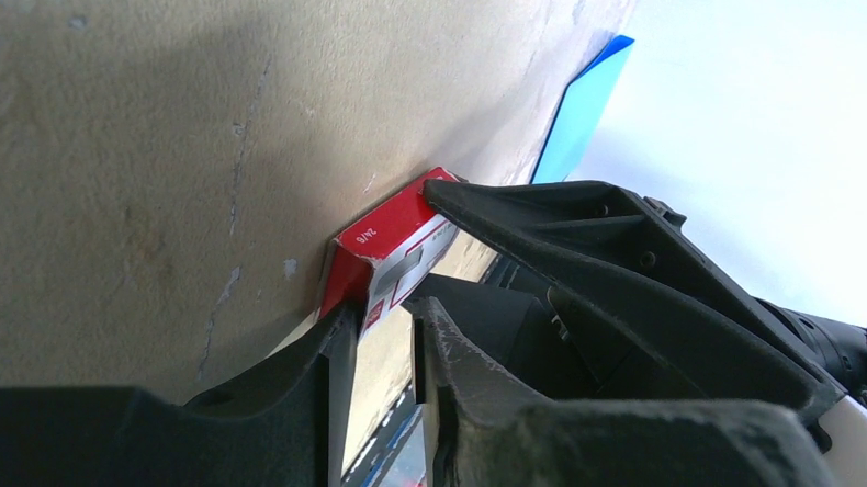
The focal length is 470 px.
Input: How far does the TCP still need to travel forward to reach the level of the box near column 389, row 248, in centimeters? Roughly is fine.
Output: 1 cm
